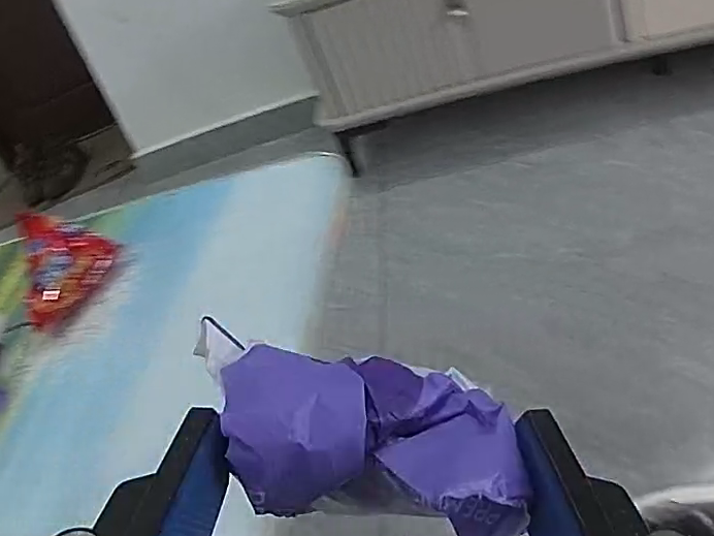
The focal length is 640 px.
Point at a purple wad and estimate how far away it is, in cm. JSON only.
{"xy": [312, 431], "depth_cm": 10.7}
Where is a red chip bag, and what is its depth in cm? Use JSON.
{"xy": [70, 258], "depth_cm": 40.8}
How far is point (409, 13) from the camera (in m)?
1.122
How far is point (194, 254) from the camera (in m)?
0.398
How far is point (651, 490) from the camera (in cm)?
63.1
